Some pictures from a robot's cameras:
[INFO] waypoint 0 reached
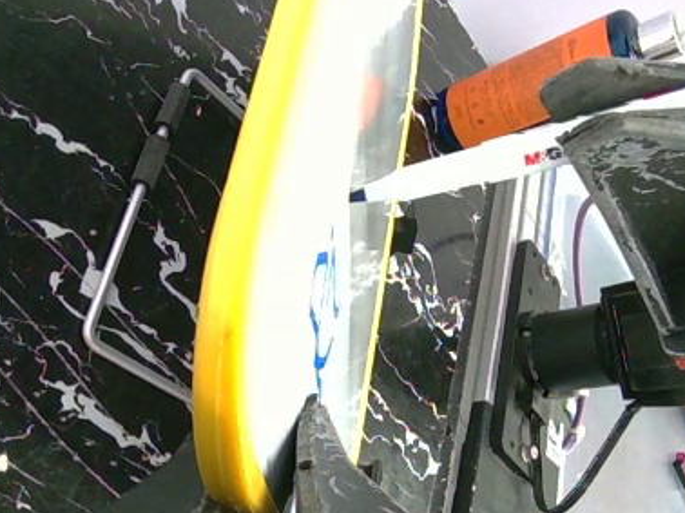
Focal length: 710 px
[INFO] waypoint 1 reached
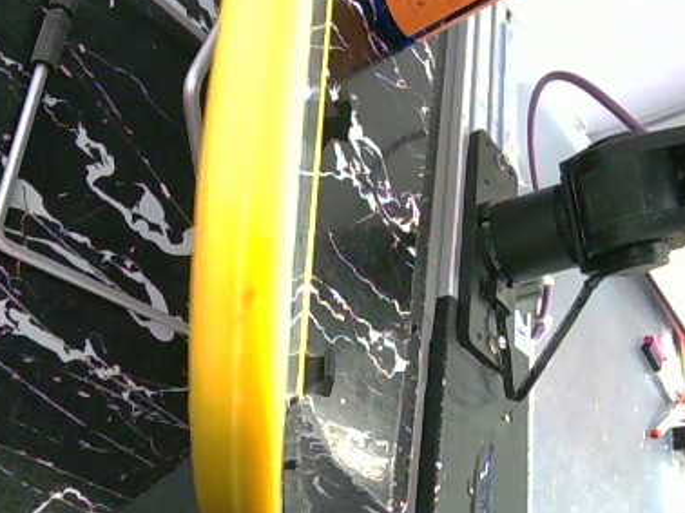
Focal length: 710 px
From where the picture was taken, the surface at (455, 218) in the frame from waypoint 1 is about 533mm away.
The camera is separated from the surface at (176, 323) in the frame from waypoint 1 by 300mm.
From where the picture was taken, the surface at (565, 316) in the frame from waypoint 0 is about 550mm away.
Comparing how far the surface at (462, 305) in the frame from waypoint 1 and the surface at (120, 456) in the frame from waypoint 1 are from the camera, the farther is the surface at (462, 305) in the frame from waypoint 1.
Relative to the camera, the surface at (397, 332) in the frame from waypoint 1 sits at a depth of 444mm.
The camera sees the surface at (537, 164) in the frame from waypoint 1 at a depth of 706mm.
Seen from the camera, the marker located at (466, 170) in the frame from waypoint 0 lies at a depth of 175mm.
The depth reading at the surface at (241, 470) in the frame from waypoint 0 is 86mm.
